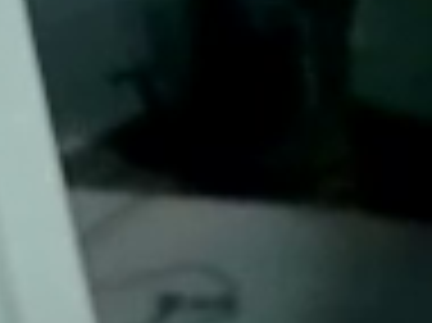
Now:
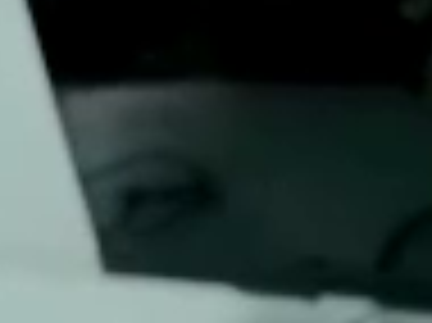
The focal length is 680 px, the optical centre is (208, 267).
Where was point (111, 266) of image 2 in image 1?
out of view
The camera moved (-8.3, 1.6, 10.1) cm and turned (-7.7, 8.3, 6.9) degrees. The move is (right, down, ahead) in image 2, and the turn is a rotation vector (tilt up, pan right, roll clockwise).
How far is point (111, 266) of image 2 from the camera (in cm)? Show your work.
In image 1: out of view, so can't triangulate
Depth ≈ 38.0 cm
